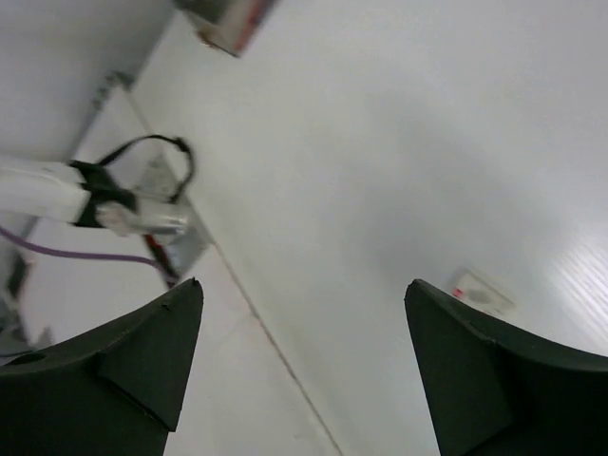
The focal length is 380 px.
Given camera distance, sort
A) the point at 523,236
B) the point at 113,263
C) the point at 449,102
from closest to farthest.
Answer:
the point at 523,236, the point at 449,102, the point at 113,263

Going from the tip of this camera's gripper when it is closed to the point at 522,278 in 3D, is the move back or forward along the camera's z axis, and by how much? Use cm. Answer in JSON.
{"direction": "forward", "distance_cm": 20.0}

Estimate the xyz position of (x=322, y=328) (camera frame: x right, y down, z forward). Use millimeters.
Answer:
(14, 118, 460)

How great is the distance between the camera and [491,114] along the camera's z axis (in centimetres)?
36.7

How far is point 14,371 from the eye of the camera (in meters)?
0.062

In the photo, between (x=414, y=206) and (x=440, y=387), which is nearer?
(x=440, y=387)

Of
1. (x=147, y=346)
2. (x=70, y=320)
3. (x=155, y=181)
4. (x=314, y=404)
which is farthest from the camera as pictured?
(x=70, y=320)

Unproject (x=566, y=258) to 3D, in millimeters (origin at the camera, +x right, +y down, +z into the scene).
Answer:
(229, 24, 331)

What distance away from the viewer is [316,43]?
0.478 meters

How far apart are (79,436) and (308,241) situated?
0.410m

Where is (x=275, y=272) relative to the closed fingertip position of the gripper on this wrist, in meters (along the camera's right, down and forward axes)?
(-0.044, 0.031, 0.352)

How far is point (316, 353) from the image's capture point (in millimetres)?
463

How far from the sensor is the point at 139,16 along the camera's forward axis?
68.4cm

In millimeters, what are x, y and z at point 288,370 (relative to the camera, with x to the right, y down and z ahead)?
(-29, 178, 482)

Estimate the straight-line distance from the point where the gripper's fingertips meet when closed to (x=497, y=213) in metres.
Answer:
0.285

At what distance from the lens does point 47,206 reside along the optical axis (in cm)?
43.6

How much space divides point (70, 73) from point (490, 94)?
734mm

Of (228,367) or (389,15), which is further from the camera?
(228,367)

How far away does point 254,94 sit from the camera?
531 millimetres

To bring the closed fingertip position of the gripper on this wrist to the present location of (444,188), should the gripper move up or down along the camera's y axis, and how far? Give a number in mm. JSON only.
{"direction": "up", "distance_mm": 67}

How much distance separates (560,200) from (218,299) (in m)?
0.439

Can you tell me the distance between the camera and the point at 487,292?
35.3 centimetres

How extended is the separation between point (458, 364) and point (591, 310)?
30.3 cm

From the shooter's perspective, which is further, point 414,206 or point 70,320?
point 70,320

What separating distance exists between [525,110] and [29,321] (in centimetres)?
105.5

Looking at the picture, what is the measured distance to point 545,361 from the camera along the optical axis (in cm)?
6.8

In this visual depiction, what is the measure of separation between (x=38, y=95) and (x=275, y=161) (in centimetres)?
53.5
